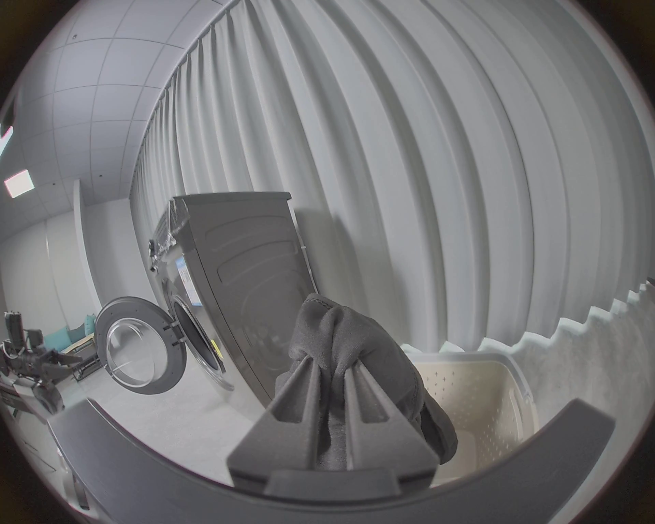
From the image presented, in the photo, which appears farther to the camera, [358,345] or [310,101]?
[310,101]

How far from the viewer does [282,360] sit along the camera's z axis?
472 mm

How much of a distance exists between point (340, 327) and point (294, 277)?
1.658 ft

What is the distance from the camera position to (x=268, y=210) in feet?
1.739

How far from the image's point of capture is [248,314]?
1.349 feet

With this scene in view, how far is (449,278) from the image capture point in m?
0.615

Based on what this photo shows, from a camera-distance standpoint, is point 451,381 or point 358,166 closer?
point 451,381

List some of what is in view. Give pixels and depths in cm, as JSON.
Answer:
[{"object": "garment", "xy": [341, 341], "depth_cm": 8.7}]

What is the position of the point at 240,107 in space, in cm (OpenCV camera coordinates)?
(-47.4, -83.0, 71.1)

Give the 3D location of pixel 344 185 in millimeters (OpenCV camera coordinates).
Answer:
(62, -290, 644)

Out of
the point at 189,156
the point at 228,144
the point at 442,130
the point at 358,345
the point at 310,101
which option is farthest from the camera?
the point at 189,156

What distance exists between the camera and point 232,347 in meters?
0.356

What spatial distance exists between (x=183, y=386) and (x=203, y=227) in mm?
1283

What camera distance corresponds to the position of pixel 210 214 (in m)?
0.360

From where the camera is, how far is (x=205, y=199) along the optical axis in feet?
1.158

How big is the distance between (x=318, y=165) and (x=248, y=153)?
0.388m

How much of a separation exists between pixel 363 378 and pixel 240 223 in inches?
18.33

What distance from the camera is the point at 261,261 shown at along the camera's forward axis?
47.7 cm
